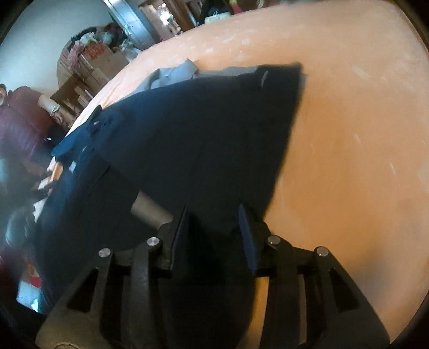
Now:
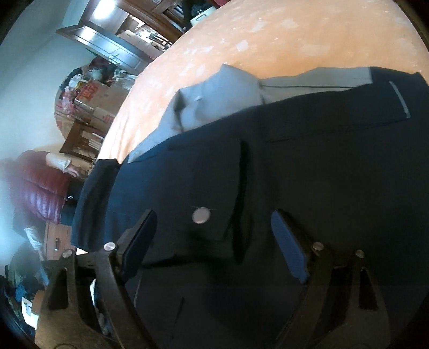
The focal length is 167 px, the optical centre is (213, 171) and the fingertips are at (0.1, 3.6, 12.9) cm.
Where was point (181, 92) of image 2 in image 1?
[160, 70]
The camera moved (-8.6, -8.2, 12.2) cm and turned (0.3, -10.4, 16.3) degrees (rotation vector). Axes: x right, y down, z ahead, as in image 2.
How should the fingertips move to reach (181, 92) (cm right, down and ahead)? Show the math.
Match in image 1: (160, 70)
Lens distortion: too large to triangulate
Depth ~ 27.5 cm
Right of the camera ~ -5.7 cm
Down from the camera ~ -14.4 cm
Offset = (right, down, depth) - fingertips = (-5.7, -14.4, 27.5) - (0.1, 3.6, 12.9) = (-5.8, -18.0, 14.6) cm
Would closing now pinch that exact spot? no
